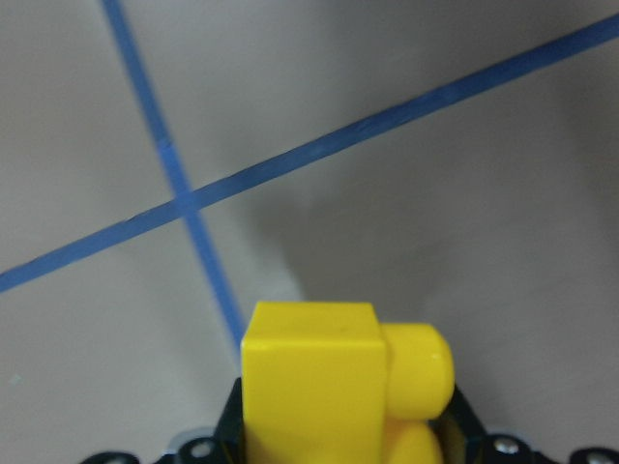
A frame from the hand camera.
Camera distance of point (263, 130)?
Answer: The depth of point (263, 130) is 22 centimetres.
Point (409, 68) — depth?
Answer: The distance from the camera to point (409, 68) is 21 centimetres.
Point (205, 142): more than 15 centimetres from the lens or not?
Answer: Yep.
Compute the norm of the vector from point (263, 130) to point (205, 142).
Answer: The vector from point (263, 130) to point (205, 142) has a length of 3 centimetres.
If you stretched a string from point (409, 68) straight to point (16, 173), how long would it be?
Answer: The straight-line distance between point (409, 68) and point (16, 173) is 21 centimetres.
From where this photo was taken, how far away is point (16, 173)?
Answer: The distance from the camera to point (16, 173) is 23 centimetres.
